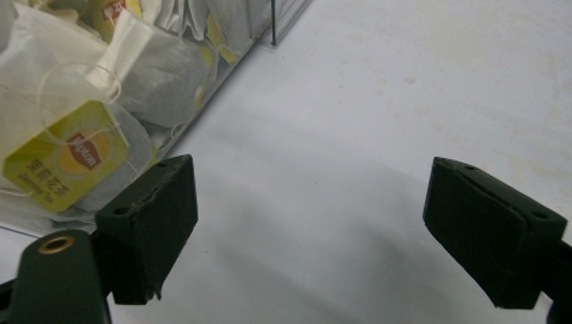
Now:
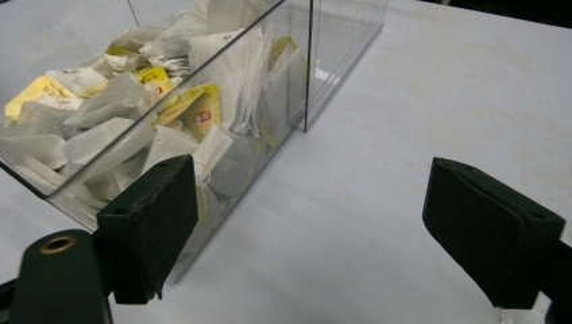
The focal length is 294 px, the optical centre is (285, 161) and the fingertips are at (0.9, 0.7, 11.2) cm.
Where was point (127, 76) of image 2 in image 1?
out of view
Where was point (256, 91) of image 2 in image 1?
out of view
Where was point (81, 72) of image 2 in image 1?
out of view
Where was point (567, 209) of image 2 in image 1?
out of view
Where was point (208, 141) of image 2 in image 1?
[116, 36]
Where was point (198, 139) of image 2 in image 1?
[108, 41]
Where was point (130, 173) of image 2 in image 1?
out of view
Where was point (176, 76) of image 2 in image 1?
out of view
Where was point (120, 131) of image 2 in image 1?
out of view
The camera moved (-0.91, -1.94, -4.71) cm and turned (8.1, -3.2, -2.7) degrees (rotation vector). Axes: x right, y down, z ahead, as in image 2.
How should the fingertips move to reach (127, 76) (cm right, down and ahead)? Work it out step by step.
In image 1: out of view, so can't triangulate
Estimated depth ≈ 14.5 cm
Right of the camera ≈ -7.9 cm
Down from the camera ≈ -4.3 cm
From the fingertips = (right, down, depth) - fingertips = (-7.9, -4.3, 14.5) - (0.9, 0.7, 11.2) = (-8.8, -5.0, 3.3) cm
Would the fingertips close on that exact spot? no
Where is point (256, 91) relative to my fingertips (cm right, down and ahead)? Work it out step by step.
In image 1: out of view, so can't triangulate
Estimated depth ≈ 16.2 cm
Right of the camera = (x - centre x) · depth / focal length = (256 - 285) · 16.2 / 294 = -1.6 cm
Down from the camera = (y - centre y) · depth / focal length = (91 - 161) · 16.2 / 294 = -3.9 cm
From the fingertips = (right, down, depth) - fingertips = (-1.6, -3.9, 16.2) - (0.9, 0.7, 11.2) = (-2.5, -4.6, 5.0) cm
Would the fingertips close on that exact spot? no
